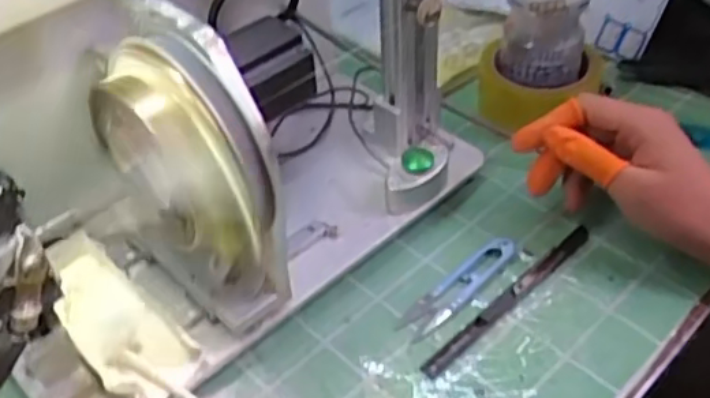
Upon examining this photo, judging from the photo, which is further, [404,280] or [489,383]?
[404,280]

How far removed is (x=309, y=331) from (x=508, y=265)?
14.3 centimetres

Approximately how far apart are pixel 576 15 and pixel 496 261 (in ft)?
0.649

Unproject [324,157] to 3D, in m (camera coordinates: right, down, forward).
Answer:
(-0.024, -0.033, 0.593)

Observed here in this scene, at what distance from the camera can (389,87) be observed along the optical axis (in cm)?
55.8

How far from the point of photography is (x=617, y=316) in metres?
0.489

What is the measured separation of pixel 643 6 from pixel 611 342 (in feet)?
1.188

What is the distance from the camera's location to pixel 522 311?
0.492 metres

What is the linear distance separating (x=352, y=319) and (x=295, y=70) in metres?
0.175

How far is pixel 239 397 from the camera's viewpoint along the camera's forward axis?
0.461 metres

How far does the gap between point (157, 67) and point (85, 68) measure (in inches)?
5.85

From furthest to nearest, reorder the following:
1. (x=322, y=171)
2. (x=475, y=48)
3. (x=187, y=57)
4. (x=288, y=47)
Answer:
(x=475, y=48)
(x=322, y=171)
(x=288, y=47)
(x=187, y=57)

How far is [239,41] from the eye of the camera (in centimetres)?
51.6

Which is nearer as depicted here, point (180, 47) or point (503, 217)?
point (180, 47)

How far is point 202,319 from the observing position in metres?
0.474

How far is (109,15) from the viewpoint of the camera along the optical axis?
0.460 metres

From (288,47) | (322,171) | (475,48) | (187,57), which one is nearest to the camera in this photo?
(187,57)

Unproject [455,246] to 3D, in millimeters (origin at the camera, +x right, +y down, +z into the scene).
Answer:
(72, 34, 540)

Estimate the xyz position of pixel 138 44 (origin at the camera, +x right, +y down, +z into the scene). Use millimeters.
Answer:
(-106, -76, 372)

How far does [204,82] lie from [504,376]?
253 mm

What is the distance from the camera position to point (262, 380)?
1.534ft

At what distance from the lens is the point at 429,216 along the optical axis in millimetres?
557
